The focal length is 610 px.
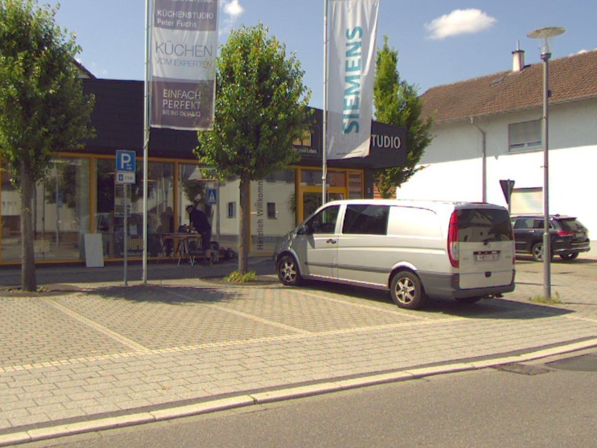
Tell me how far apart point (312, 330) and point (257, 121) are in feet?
21.3

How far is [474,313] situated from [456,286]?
491 mm

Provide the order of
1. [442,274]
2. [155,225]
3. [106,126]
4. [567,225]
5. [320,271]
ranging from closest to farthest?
[442,274] < [320,271] < [106,126] < [155,225] < [567,225]

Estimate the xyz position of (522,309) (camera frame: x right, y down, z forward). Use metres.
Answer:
(3.67, 1.38, 11.06)

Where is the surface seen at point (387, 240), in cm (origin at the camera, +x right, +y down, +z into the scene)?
(154, 28, 1146)

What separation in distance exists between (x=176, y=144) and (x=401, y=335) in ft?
30.8

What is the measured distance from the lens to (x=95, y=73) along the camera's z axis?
14.4 meters

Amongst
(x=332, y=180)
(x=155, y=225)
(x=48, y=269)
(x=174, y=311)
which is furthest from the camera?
(x=332, y=180)

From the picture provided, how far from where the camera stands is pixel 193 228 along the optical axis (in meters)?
16.7

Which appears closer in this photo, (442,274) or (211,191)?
(442,274)

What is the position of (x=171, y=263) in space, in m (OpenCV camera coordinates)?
(-3.33, 1.00, 15.84)

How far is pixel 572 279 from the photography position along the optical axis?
1639 cm

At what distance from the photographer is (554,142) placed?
29.1 metres

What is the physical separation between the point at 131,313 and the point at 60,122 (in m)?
4.41

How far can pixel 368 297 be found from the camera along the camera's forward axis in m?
11.7

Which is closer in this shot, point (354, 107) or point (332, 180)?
point (354, 107)

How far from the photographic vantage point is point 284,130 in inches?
542

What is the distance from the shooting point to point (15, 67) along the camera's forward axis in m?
10.3

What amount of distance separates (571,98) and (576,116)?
2.59ft

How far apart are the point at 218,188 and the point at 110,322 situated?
21.3m

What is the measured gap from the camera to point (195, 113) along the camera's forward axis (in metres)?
13.2

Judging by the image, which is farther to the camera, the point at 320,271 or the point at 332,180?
the point at 332,180

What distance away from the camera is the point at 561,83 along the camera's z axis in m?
29.2
